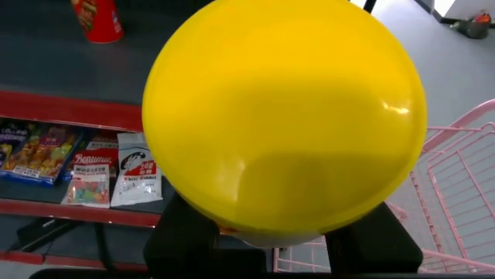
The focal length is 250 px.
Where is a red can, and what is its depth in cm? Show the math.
Pixel: (95, 11)
Edges: (81, 24), (116, 13)
Span in pixels = sqrt((116 - 81)^2 + (24 - 13)^2) = 37 px
Actual span ≈ 6.1 cm
Depth = focal length * actual span / span in pixels = 250 * 6.1 / 37 = 41.2 cm
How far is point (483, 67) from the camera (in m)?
2.342
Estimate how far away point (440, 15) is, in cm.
278.8
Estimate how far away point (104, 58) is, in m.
0.435
